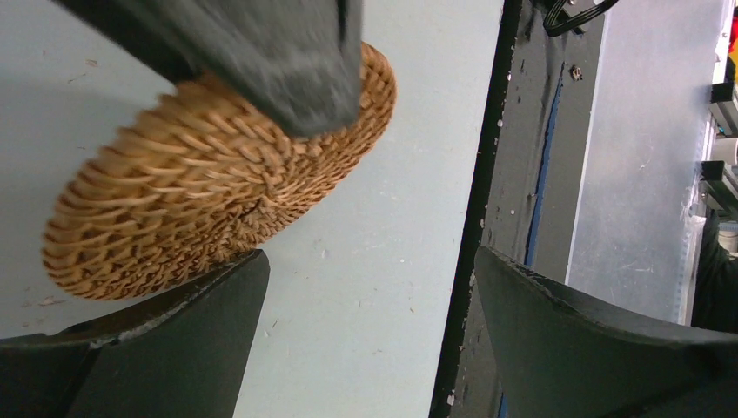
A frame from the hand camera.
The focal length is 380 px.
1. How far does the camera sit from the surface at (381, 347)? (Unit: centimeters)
Looks like 19.8 centimeters.
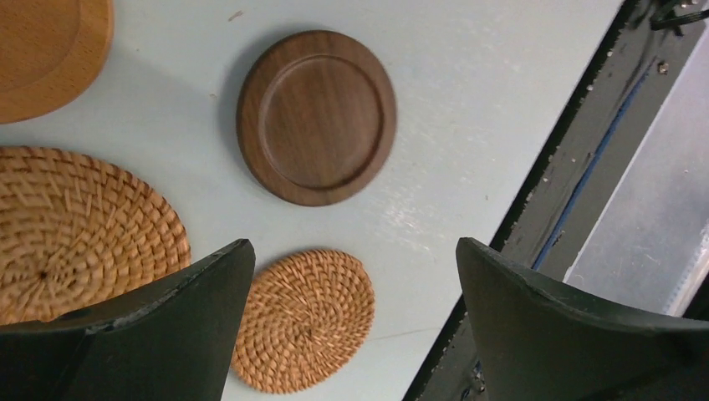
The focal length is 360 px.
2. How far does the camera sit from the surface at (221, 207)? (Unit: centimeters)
Looks like 18.0 centimeters.
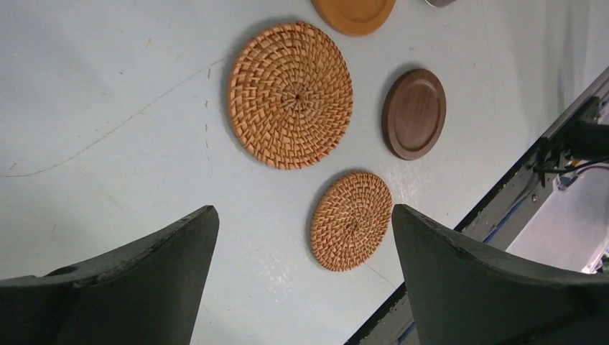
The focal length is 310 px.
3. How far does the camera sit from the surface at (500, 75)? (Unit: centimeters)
Looks like 38.3 centimeters.
